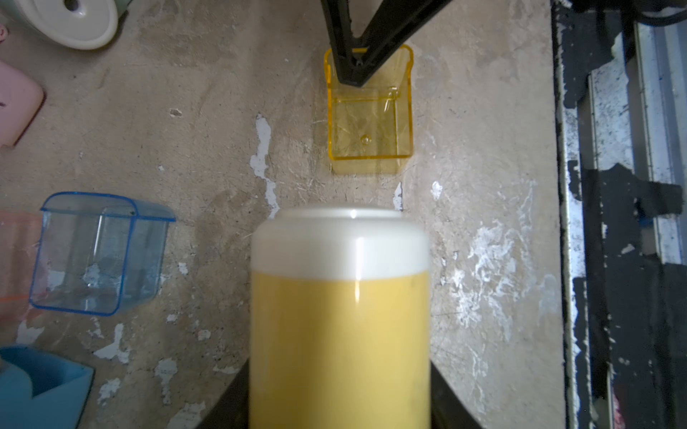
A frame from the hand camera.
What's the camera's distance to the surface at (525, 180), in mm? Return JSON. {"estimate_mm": 146}
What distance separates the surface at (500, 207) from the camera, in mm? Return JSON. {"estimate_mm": 144}
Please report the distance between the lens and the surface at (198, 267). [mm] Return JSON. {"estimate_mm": 148}
